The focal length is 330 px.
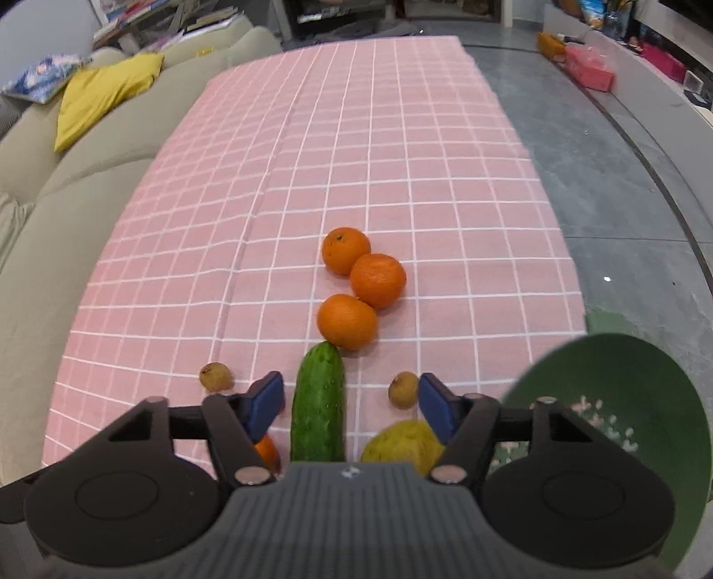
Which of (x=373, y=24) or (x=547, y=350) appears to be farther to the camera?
(x=373, y=24)

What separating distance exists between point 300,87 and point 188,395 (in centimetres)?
56.7

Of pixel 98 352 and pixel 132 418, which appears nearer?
pixel 132 418

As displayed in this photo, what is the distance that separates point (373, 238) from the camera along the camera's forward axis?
32.5 cm

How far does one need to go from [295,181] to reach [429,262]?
0.656 feet

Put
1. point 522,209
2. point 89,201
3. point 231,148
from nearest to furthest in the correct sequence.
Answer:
point 522,209, point 231,148, point 89,201

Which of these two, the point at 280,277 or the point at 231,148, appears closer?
the point at 280,277

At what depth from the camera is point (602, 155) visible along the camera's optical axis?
0.889 metres

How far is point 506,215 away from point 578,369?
7.43 inches

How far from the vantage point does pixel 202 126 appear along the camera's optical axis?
541 millimetres

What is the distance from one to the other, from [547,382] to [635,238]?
0.928 meters

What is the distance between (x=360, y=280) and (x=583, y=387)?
194 millimetres

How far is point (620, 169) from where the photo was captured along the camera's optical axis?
846 millimetres

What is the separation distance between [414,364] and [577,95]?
170.7 centimetres

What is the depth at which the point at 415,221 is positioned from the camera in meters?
0.328

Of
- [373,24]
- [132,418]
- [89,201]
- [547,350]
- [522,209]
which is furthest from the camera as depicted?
[373,24]

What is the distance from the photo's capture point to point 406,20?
5.120 feet

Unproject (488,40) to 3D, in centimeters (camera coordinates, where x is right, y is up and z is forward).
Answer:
(89.1, 168.7, 154.8)

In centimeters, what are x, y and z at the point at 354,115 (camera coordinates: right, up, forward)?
(0.4, 27.8, 45.1)

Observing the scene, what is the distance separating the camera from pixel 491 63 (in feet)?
4.376

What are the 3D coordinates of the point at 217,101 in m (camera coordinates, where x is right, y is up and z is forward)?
(-0.297, 0.436, 0.599)

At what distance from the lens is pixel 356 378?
0.847ft

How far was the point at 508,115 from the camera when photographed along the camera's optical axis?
105.4 cm
